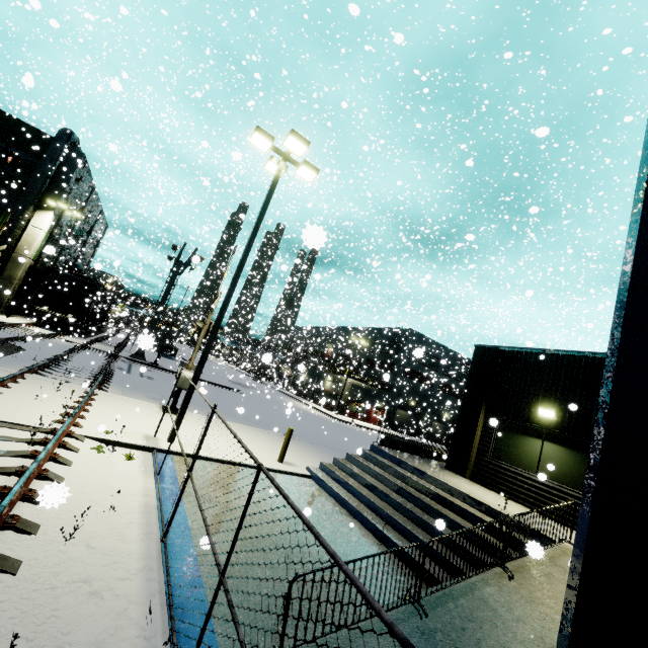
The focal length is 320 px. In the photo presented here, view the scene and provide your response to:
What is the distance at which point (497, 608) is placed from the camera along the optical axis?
4812mm

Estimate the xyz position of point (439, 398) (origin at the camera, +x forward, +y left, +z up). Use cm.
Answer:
(4853, -1737, -1115)

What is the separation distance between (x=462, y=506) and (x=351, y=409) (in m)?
35.6

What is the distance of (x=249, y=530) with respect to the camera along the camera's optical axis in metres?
6.20

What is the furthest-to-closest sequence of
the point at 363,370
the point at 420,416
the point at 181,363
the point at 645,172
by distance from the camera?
1. the point at 363,370
2. the point at 420,416
3. the point at 181,363
4. the point at 645,172

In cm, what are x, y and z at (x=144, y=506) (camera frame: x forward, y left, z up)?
(582, 323, -329)

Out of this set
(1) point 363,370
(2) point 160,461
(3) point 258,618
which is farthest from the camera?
(1) point 363,370

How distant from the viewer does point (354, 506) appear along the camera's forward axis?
877 cm

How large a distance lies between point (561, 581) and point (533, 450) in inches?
220

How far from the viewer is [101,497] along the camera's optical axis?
5.65 metres

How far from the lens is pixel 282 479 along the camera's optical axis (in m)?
9.77

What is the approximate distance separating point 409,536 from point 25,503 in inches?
291

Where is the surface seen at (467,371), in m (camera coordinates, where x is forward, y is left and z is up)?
(54.81, -24.24, -7.96)

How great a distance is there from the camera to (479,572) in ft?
17.4

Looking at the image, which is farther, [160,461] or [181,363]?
[181,363]

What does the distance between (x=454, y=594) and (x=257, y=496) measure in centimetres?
464

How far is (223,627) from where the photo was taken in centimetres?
382

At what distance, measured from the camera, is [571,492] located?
923cm

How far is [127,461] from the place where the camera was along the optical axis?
747 cm

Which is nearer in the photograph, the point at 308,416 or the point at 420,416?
the point at 308,416

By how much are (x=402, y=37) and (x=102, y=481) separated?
9.60 meters

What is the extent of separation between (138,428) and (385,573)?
24.9 ft
